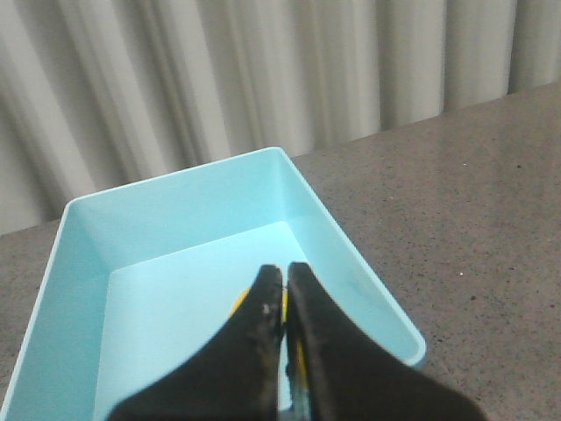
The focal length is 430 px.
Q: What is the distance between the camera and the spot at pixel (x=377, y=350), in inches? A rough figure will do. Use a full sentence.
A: The distance between the lens and the spot at pixel (x=377, y=350) is 3 inches.
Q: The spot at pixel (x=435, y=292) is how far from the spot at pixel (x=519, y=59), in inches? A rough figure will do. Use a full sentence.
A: The spot at pixel (x=519, y=59) and the spot at pixel (x=435, y=292) are 22 inches apart.
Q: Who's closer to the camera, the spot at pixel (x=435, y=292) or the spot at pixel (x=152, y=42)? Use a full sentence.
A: Of the spot at pixel (x=435, y=292) and the spot at pixel (x=152, y=42), the camera is closer to the spot at pixel (x=435, y=292).
